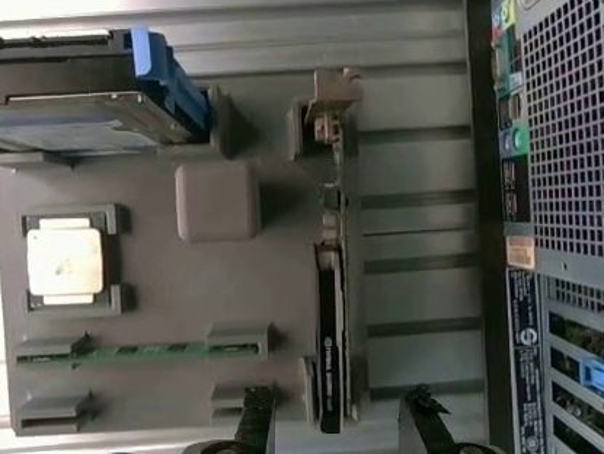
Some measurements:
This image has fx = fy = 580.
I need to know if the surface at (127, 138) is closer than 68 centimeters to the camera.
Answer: Yes
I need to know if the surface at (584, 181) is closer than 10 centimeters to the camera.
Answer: No
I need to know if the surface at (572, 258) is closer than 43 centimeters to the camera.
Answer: Yes
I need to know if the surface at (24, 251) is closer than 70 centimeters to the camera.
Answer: Yes
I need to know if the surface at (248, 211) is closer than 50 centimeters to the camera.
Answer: Yes
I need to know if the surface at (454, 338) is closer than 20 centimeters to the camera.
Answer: No
